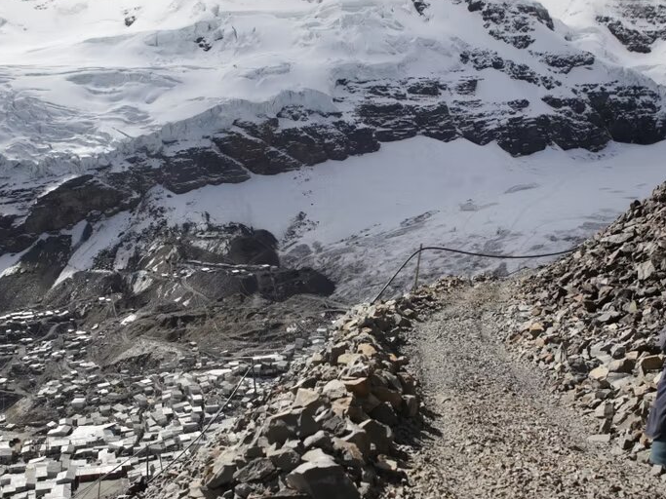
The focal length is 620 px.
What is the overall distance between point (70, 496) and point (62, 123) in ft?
162

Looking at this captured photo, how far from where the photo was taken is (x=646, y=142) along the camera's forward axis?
71.0 metres

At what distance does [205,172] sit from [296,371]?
2026 inches

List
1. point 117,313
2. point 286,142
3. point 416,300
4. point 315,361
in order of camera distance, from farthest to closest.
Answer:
point 286,142 → point 117,313 → point 416,300 → point 315,361

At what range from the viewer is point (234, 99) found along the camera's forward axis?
60.8 meters

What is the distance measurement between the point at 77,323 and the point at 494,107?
5270cm

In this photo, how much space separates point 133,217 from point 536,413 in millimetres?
50904

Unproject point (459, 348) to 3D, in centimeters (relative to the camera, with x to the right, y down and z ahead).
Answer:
(176, 137, 865)

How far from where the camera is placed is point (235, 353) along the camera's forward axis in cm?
2376

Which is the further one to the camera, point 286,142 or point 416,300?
point 286,142

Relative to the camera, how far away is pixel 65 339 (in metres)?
32.4

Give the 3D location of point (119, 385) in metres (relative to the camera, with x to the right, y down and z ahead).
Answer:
(-7.16, 4.55, 21.01)

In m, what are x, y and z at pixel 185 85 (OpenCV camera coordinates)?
(-15.16, -16.94, 63.71)

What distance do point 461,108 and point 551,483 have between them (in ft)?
229

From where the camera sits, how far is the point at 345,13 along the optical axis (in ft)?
243

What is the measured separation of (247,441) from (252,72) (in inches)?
2462

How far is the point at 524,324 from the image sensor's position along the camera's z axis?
9.17 metres

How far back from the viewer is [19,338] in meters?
33.7

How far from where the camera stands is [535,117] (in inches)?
2792

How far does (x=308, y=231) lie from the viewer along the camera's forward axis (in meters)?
53.2

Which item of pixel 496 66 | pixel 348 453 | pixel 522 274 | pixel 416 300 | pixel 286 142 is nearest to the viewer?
pixel 348 453

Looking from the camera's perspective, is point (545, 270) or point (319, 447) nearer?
point (319, 447)

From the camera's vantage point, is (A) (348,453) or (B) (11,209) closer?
(A) (348,453)
